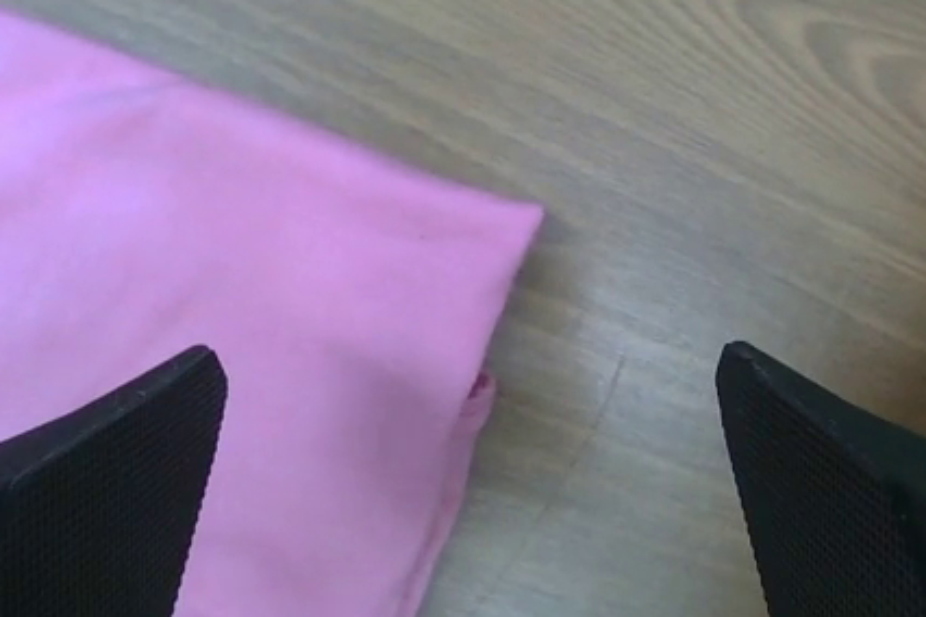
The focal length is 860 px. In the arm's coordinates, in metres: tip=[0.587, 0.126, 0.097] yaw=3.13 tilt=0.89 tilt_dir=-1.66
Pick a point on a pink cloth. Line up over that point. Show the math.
Pink cloth: pixel (42, 213)
Where the gripper would land: (454, 341)
Offset right in the image ≈ -0.097 m
Offset up in the image ≈ 0.031 m
Image right, in the arm's axes = (cos(yaw), sin(yaw)) = (cos(3.13), sin(3.13)) = (-1.000, 0.012)
Image up, in the arm's axes = (-sin(yaw), cos(yaw)) = (-0.012, -1.000)
Move = offset right × image right + offset up × image up = -0.097 × (-1.000, 0.012) + 0.031 × (-0.012, -1.000) = (0.097, -0.032) m
Goal = tip + move = (0.587, 0.126) + (0.097, -0.032) = (0.684, 0.094) m
Length of the move = √(0.097² + (-0.032)²) = 0.102 m
Lined up before moving (within 0.02 m)? 0.102 ≥ 0.02, so no
